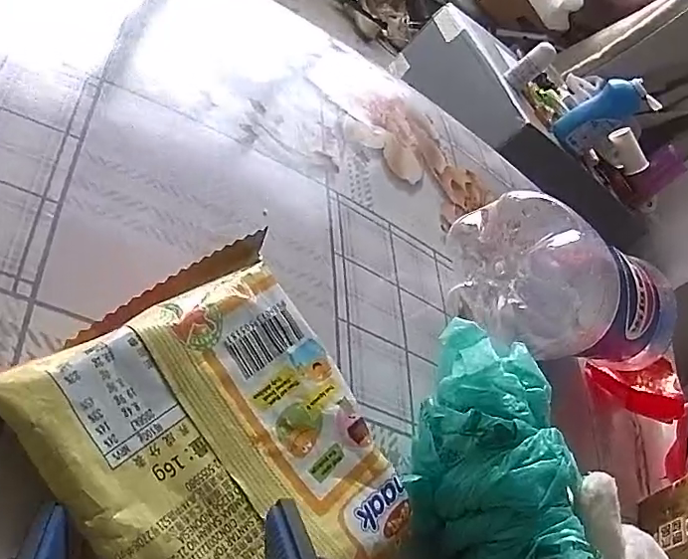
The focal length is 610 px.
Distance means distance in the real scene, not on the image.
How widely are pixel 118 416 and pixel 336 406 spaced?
2.48 inches

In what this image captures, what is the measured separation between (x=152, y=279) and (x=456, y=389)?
3.72 inches

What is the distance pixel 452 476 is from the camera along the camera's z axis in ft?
0.564

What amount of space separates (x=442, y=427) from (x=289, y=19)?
9.96 inches

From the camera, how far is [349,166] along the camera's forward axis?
0.278 meters

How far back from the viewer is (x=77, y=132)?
0.587 feet

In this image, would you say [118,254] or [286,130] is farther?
[286,130]

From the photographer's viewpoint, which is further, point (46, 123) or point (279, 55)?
point (279, 55)

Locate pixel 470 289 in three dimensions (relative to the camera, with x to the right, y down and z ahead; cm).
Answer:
(5.3, 0.3, 25.1)

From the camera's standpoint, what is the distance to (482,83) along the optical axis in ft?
3.389

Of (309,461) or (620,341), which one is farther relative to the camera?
(620,341)

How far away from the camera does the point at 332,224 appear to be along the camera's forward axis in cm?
24.3

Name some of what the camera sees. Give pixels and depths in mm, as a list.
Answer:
- crumpled green bag (495, 512): 165 mm
- Pepsi bottle (555, 293): 232 mm
- yellow snack packet (217, 453): 134 mm

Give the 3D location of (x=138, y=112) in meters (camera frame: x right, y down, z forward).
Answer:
(-0.069, -0.061, 0.203)

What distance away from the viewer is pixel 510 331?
23.7 centimetres

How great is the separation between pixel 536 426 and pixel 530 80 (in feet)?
3.190

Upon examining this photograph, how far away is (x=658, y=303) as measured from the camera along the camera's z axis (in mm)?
319

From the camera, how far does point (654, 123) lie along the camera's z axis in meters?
1.393
